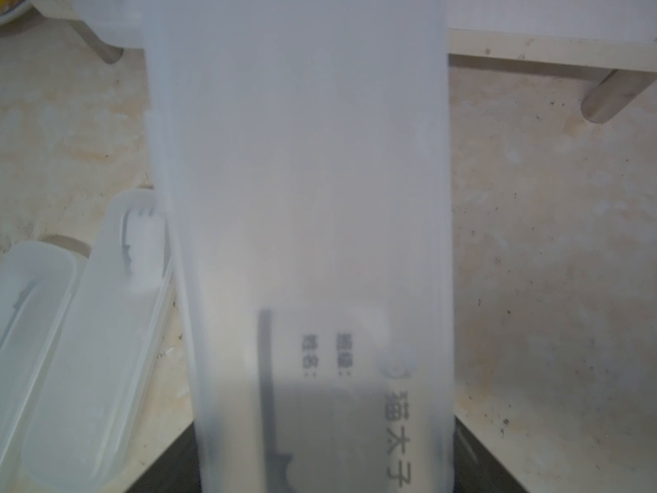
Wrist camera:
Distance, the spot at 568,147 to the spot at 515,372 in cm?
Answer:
16.6 centimetres
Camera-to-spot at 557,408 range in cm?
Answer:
The spot at 557,408 sits about 17.8 centimetres away.
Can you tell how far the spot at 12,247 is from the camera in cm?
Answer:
The depth is 25.5 centimetres.
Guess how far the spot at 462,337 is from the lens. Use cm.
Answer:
About 19.5 centimetres.
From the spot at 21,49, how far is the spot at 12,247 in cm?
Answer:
About 21.7 centimetres apart.
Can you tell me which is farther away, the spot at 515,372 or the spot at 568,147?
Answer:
It would be the spot at 568,147.
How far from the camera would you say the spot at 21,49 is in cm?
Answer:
31.4 centimetres from the camera.
